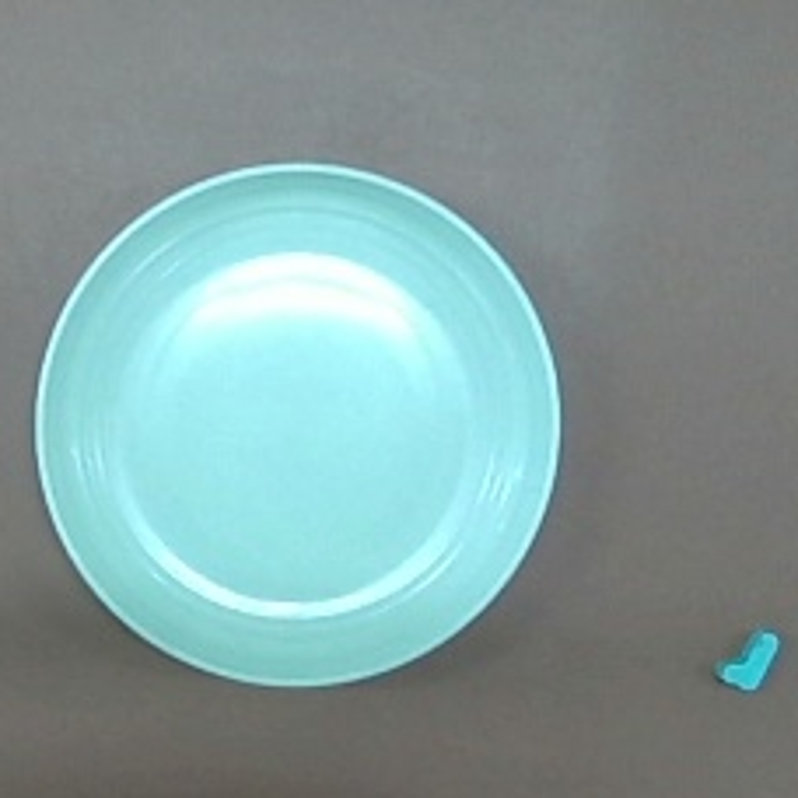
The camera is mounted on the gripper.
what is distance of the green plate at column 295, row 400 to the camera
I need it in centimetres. 52.9
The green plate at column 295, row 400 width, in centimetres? 19.8
